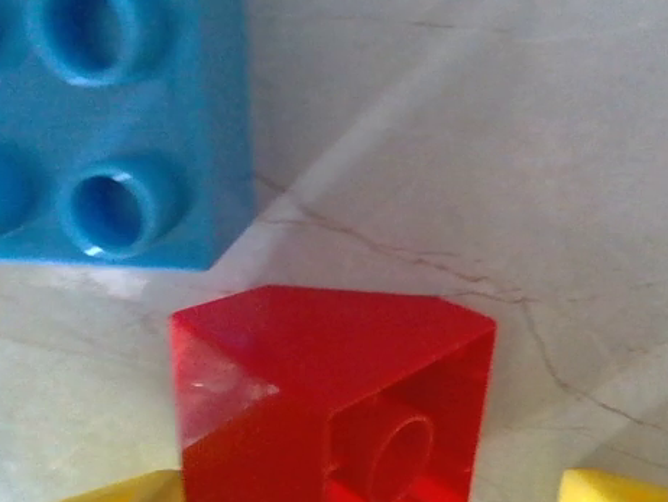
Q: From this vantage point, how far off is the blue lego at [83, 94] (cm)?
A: Roughly 5.5cm.
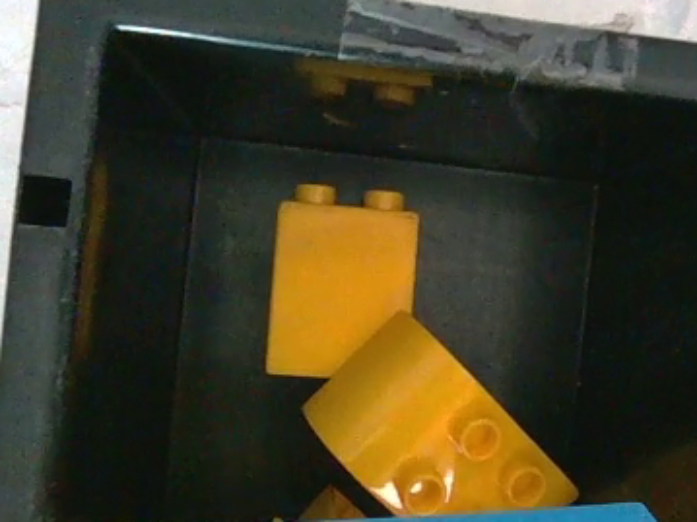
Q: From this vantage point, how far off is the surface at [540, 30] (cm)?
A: Roughly 11.1cm.
